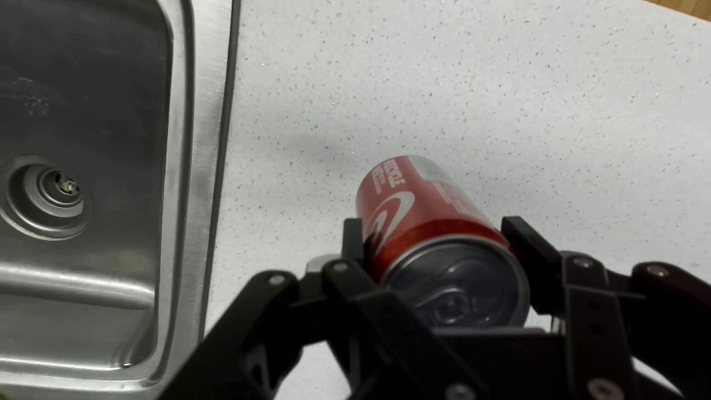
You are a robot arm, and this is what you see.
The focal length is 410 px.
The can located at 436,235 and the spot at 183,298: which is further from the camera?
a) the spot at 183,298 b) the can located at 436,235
a
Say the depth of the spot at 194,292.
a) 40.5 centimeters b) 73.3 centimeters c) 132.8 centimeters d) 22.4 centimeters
a
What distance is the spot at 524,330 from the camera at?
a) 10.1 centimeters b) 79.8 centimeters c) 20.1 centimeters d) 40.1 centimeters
a
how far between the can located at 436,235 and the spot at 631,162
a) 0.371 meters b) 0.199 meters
a
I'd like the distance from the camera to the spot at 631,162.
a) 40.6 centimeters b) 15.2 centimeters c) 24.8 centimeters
a
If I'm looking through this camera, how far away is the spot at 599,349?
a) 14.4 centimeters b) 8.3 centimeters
b
